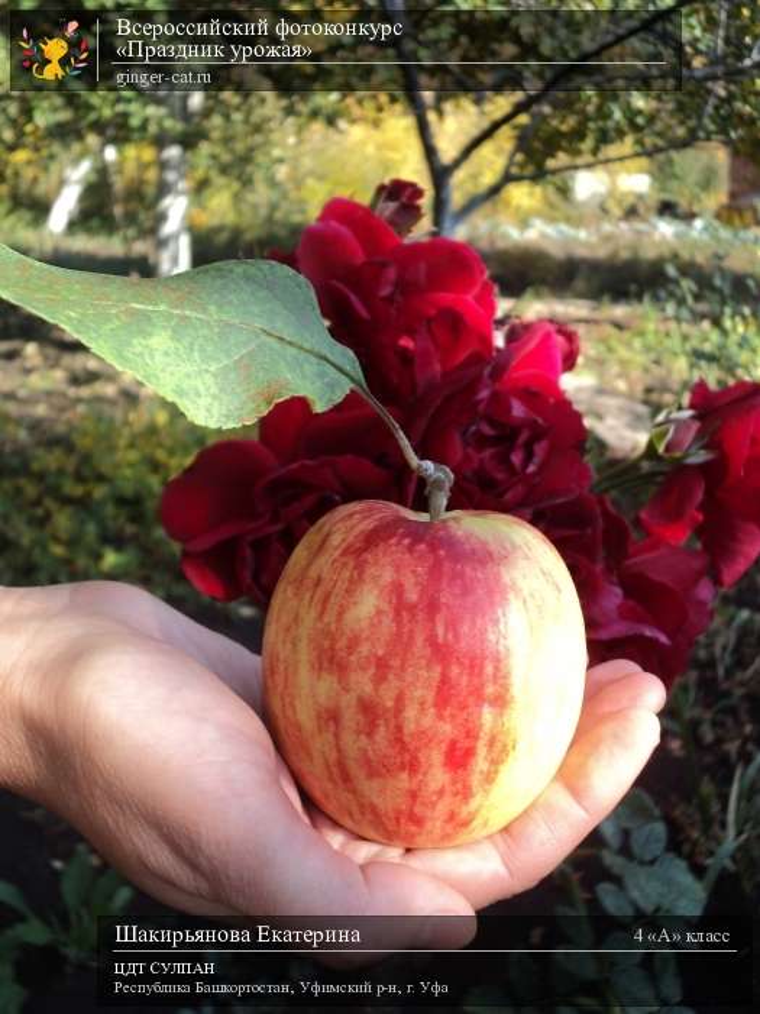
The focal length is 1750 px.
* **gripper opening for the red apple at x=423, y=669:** 0.072 m
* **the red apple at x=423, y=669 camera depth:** 0.382 m
